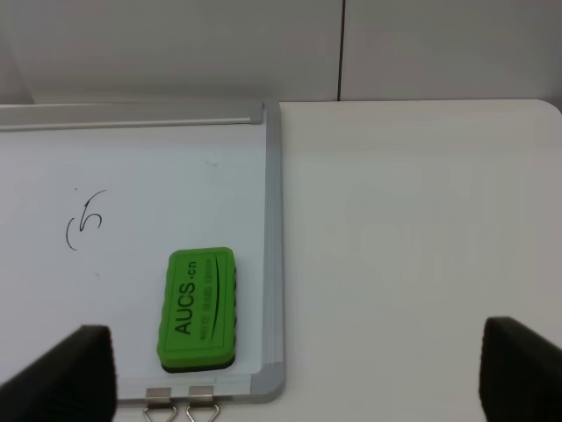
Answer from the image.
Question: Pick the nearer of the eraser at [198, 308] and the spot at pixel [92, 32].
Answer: The eraser at [198, 308].

